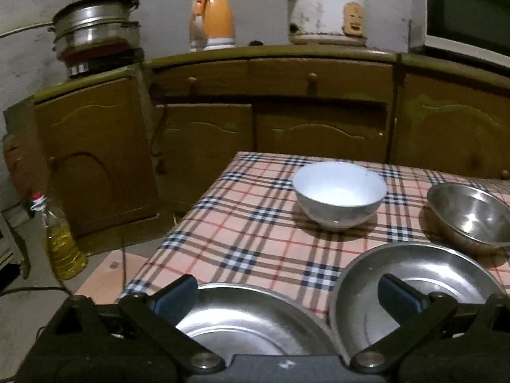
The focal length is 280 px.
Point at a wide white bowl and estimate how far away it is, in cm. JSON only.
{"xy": [339, 194], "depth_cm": 42.5}
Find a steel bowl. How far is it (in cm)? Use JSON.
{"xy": [474, 218], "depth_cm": 39.5}
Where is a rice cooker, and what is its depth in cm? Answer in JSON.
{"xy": [326, 4], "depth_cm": 66.0}
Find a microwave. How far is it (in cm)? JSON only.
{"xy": [466, 16], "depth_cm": 50.6}
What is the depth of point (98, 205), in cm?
89.0
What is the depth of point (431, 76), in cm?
57.5
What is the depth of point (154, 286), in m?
0.287
